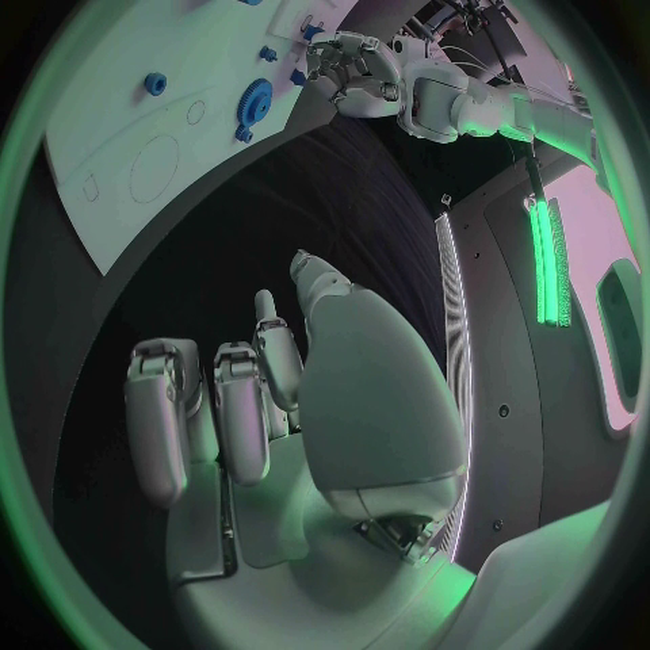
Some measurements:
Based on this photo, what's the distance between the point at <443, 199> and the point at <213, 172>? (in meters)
about 3.54 m
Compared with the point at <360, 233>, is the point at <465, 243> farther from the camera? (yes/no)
yes
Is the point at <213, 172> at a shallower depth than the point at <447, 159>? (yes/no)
yes
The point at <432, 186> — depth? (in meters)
about 2.41 m
